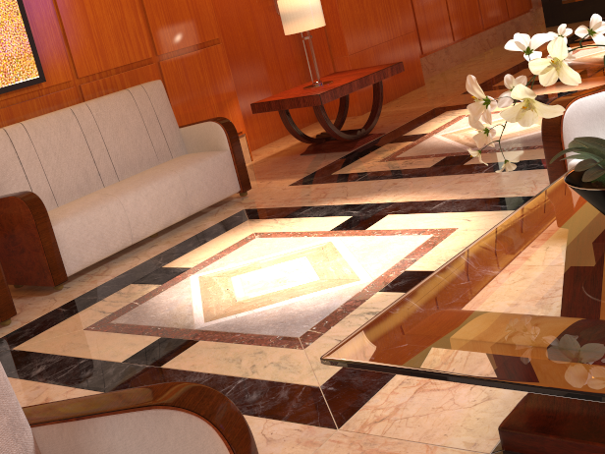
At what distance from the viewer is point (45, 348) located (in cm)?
405

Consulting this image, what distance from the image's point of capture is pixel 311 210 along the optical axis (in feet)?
17.6

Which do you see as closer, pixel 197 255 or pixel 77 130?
pixel 197 255

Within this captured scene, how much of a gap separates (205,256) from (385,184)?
1338mm

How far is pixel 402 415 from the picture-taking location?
2705 millimetres

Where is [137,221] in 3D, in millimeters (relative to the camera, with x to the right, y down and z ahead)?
(-1018, -33, 5345)

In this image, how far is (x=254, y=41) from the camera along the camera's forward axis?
8046 millimetres

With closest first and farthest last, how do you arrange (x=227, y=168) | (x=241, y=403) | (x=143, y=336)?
(x=241, y=403), (x=143, y=336), (x=227, y=168)

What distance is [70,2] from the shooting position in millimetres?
5924

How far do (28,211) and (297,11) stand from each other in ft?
9.54

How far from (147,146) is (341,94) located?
5.23ft

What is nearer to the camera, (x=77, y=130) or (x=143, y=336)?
(x=143, y=336)

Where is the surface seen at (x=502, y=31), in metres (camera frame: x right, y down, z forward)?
(2.63, -2.57, 11.50)

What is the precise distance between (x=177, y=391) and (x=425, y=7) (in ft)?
28.5

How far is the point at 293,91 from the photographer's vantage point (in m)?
7.03

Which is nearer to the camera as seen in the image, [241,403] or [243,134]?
[241,403]

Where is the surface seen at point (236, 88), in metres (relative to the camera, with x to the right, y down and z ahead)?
(-0.60, -1.25, 7.82)

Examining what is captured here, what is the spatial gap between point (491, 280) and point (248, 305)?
6.21 ft

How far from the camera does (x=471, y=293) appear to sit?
86.2 inches

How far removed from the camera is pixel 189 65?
22.4 ft

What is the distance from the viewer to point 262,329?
144 inches

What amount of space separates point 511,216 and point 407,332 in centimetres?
82

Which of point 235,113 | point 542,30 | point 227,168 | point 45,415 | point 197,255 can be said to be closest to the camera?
point 45,415
